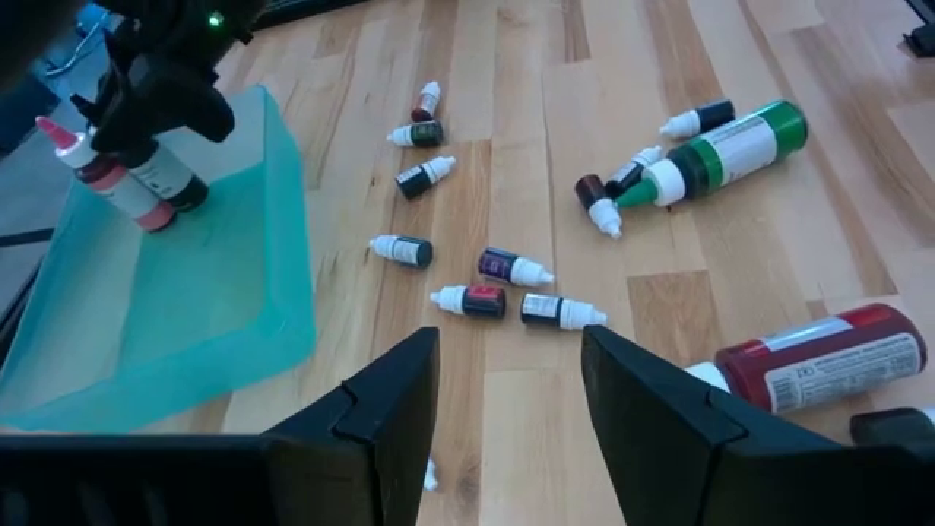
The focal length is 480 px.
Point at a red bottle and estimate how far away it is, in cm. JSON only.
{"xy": [813, 364], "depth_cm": 20.8}
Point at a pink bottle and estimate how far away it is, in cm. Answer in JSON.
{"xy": [102, 174], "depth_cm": 38.3}
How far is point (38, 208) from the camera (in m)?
2.10
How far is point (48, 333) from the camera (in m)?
0.33
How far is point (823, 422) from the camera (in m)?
0.22
